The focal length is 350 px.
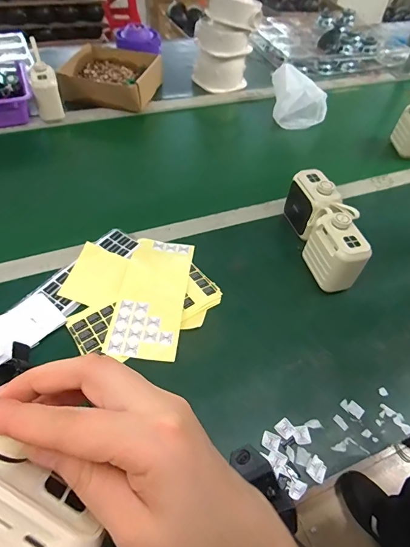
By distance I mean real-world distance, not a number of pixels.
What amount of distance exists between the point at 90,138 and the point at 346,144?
24.54 inches

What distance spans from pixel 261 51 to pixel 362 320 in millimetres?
1059

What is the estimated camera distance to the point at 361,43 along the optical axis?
1082 mm

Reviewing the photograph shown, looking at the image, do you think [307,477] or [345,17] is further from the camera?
[345,17]

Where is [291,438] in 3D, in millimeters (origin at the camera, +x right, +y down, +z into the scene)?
(100, 191, 399)

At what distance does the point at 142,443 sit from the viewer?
133 mm

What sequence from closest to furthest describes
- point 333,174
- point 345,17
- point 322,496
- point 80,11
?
point 333,174 < point 322,496 < point 345,17 < point 80,11

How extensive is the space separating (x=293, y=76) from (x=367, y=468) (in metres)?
1.171

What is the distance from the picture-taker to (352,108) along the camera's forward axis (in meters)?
1.025

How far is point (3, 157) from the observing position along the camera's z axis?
78.3 centimetres

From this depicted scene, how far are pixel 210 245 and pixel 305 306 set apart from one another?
0.596 feet

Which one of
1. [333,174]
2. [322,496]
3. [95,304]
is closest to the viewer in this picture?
[95,304]

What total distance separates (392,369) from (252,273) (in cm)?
23.5

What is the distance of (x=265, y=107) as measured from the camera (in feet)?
2.995

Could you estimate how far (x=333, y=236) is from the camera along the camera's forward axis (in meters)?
0.492

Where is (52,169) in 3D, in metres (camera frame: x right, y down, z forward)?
(-0.345, -0.235, 0.783)

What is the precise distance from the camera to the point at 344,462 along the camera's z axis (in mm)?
387

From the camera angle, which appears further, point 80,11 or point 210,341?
point 80,11

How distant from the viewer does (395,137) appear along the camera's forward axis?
0.809 meters

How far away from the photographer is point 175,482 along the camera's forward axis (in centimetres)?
13.1

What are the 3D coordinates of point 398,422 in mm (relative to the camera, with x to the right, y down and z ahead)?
(232, 180, 416)

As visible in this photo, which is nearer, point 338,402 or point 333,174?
point 338,402

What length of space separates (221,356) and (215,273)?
5.55 inches
